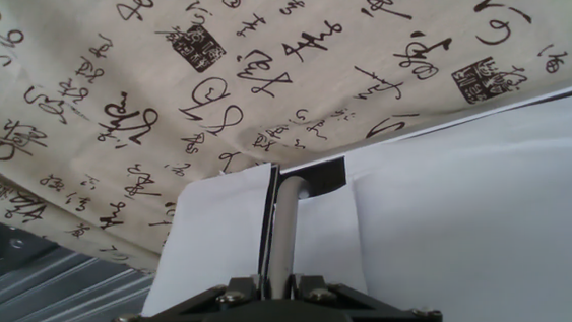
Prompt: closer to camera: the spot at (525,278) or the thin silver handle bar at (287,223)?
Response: the spot at (525,278)

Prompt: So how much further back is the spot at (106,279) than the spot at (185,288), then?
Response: 259 mm

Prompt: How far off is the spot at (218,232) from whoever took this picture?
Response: 329 mm

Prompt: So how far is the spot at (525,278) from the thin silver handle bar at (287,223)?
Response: 128 mm

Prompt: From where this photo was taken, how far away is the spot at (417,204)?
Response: 273 mm

